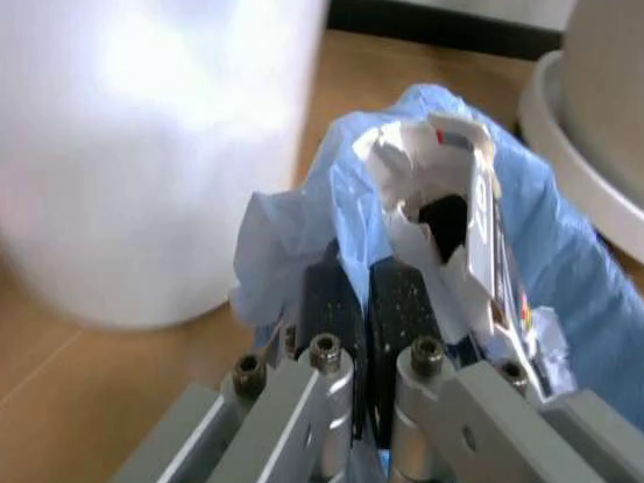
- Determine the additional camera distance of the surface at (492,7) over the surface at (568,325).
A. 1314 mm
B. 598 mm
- B
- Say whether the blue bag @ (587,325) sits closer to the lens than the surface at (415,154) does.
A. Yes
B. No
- B
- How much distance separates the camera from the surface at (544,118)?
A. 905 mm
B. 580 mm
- B
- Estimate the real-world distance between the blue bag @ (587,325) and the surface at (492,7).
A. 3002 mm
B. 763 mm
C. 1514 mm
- B
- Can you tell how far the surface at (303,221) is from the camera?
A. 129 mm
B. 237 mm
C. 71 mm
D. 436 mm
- A
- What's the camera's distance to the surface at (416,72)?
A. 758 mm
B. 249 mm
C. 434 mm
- A
